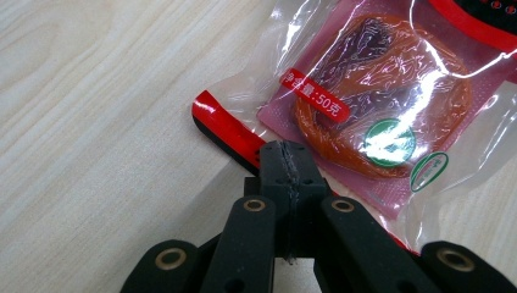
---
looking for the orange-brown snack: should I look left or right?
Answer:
right
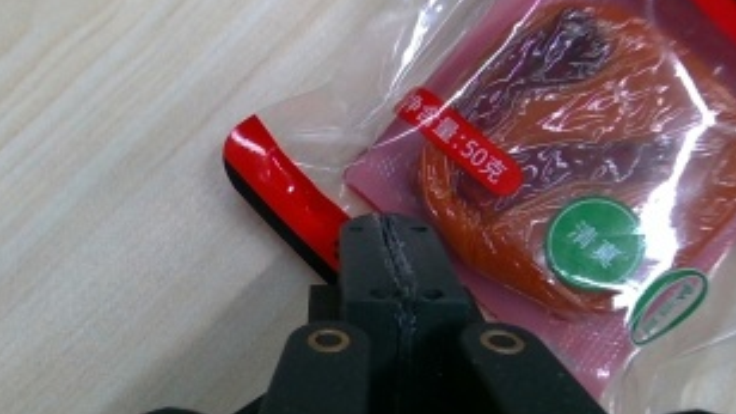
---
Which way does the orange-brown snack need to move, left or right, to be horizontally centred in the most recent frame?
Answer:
left
